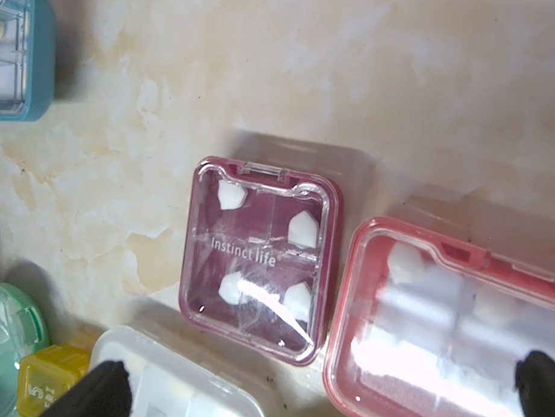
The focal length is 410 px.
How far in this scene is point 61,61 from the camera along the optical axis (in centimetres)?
25.6

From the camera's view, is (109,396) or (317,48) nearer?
(109,396)

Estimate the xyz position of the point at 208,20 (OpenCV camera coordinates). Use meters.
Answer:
(-0.034, -0.089, 0.201)

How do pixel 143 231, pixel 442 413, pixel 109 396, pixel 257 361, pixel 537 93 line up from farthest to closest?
pixel 143 231
pixel 257 361
pixel 442 413
pixel 537 93
pixel 109 396

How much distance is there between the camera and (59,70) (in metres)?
0.257

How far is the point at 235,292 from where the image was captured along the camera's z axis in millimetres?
178

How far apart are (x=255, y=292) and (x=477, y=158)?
0.101 meters

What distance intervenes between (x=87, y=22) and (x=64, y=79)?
3.6cm

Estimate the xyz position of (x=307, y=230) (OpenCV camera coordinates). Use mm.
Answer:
(12, 7, 162)

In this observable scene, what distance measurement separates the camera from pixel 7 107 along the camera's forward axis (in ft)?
0.799

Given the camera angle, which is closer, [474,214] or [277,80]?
[474,214]

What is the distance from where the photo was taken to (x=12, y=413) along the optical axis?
252mm

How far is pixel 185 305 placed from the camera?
0.191 meters

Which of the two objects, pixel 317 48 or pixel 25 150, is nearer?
pixel 317 48

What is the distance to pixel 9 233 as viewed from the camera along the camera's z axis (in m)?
0.287

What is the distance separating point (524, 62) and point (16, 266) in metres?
0.305

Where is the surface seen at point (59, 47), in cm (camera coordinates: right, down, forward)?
(-13.2, -9.3, 25.6)

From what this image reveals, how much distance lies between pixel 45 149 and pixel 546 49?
0.274 metres

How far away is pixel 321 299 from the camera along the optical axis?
0.532 ft

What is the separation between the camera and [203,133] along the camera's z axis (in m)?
0.206

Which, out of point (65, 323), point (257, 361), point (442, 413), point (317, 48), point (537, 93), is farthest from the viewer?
point (65, 323)

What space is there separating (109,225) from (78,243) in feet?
0.091

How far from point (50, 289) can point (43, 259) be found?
0.018 metres
